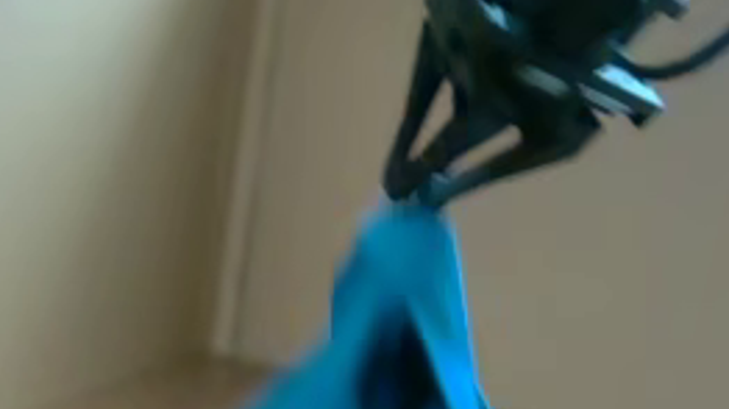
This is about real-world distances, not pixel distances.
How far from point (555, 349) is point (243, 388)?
0.35 meters

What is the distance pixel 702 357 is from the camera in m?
0.91

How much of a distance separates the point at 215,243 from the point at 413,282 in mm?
752

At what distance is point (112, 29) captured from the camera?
0.91 m

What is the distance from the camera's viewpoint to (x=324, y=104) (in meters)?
1.08

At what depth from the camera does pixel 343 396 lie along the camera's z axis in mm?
396

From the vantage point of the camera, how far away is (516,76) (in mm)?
358

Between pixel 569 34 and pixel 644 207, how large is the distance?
23.95 inches

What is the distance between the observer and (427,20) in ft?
1.29

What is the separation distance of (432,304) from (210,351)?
0.79 m

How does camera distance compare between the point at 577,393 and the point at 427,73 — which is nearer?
the point at 427,73

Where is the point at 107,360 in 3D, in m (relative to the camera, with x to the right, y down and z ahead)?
(-0.284, 0.171, 0.964)

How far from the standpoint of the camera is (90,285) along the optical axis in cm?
92.5

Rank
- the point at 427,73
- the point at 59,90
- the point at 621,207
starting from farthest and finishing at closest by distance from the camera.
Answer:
the point at 621,207 → the point at 59,90 → the point at 427,73

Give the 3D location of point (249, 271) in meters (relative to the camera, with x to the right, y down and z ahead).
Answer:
(-0.146, 0.085, 1.124)

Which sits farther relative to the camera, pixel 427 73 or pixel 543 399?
pixel 543 399

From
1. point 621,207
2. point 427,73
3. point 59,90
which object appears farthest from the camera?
point 621,207

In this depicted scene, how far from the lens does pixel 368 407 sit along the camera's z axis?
0.40m

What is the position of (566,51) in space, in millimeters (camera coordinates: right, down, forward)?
(76, -57, 362)

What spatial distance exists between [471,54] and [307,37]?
74.5 cm

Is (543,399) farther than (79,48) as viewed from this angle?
Yes

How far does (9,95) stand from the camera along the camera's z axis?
80.1 cm

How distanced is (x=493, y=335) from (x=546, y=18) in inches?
26.41
